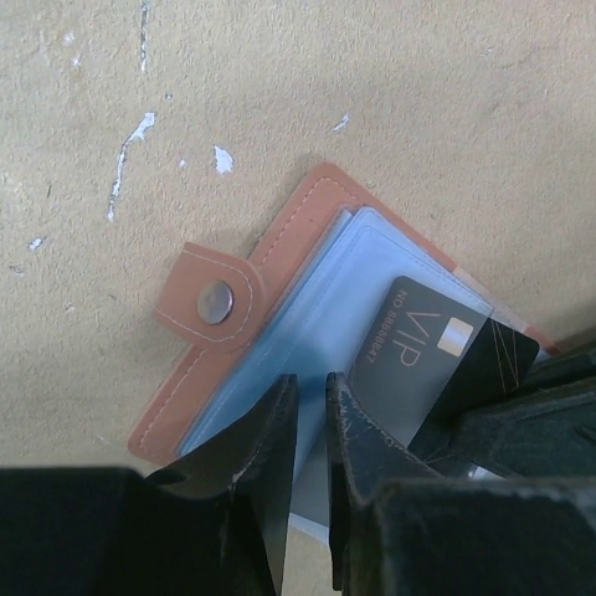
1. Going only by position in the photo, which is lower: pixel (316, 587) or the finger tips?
pixel (316, 587)
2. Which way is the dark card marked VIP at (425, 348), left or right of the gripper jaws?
right
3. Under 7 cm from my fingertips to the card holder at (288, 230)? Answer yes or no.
yes
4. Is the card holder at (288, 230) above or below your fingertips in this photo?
above
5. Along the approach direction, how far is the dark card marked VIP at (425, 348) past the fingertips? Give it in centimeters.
approximately 1.1 cm
